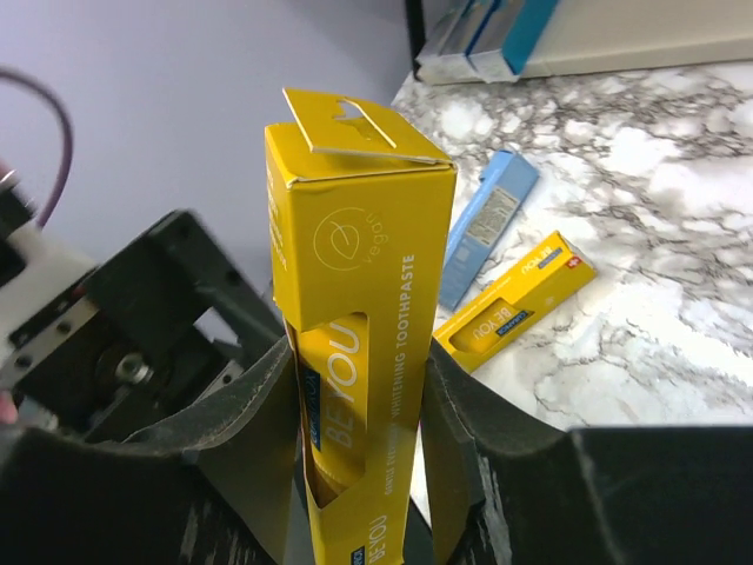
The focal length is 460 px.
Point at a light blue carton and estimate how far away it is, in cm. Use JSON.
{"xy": [508, 179], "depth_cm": 43.4}
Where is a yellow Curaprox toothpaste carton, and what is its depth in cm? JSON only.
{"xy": [555, 270], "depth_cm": 35.3}
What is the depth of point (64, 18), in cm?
56.2
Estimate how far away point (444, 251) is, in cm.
9.9
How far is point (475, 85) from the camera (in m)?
0.59
